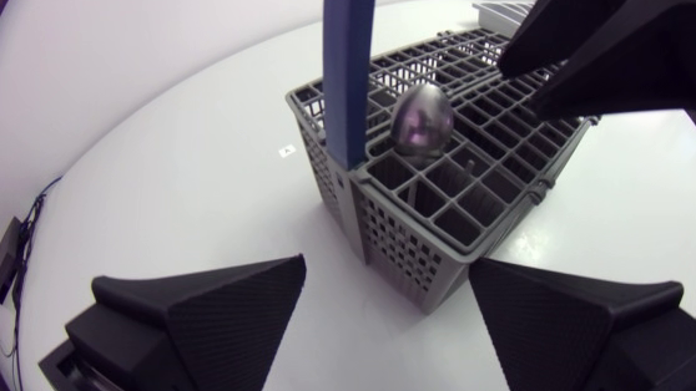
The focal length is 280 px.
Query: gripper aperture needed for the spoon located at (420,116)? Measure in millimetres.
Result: around 27mm
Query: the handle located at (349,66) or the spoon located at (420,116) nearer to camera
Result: the handle
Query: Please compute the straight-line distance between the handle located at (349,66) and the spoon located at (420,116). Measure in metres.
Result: around 0.039m
